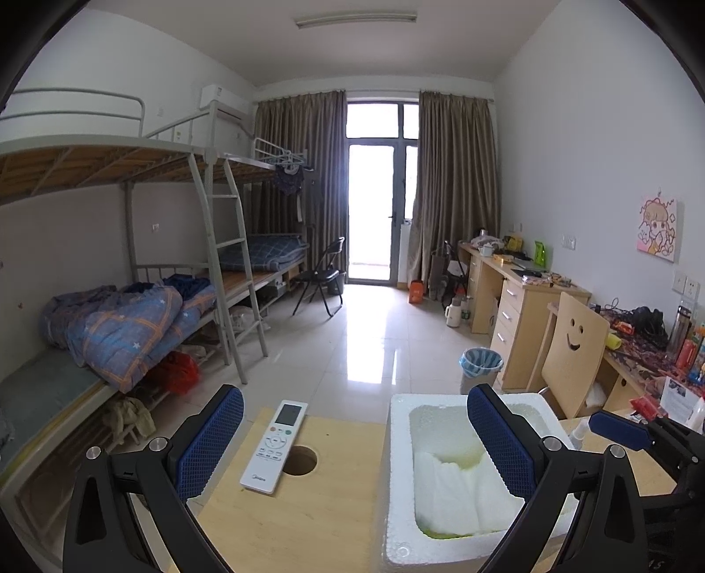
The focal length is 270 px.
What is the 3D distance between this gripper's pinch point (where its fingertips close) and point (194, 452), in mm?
83

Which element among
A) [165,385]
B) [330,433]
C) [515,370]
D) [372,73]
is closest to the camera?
[330,433]

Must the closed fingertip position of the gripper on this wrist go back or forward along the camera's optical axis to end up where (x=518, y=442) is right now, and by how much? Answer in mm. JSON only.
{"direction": "back", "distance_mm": 65}

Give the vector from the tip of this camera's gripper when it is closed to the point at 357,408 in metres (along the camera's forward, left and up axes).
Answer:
(1.363, -0.016, -0.550)

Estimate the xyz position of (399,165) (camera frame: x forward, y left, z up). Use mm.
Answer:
(3180, -593, 1843)

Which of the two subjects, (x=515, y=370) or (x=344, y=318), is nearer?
(x=515, y=370)

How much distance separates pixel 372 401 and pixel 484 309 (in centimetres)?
142.2

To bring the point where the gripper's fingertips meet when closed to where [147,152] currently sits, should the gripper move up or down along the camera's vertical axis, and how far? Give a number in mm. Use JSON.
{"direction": "up", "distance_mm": 839}

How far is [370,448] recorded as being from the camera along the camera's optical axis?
37.9 cm

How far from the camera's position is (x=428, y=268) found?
3206mm

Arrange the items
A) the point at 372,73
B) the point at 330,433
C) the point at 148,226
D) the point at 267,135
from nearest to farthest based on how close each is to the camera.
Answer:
the point at 330,433
the point at 148,226
the point at 372,73
the point at 267,135

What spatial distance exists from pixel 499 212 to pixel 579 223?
1.723 meters

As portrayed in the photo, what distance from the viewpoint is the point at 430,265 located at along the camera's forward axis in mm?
3178

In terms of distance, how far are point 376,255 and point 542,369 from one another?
2863 millimetres

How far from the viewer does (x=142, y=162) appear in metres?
1.108

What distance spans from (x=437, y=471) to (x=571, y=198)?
2.158 m

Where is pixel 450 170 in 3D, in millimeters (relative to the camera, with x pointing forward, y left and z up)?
(2946, -1203, 1712)

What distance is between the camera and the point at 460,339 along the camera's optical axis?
2.301 m

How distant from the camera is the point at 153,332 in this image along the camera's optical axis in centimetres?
95.1

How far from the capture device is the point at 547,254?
1860 mm

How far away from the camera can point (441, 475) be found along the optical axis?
0.239 meters

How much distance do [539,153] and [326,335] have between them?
263.9 centimetres

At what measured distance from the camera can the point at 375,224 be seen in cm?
350.7

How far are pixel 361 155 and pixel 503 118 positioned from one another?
1.970 meters

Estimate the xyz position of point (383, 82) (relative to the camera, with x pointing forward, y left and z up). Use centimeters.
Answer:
(266.1, -38.4, 296.8)

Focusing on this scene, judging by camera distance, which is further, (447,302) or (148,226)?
(447,302)

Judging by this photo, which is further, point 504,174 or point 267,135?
point 267,135
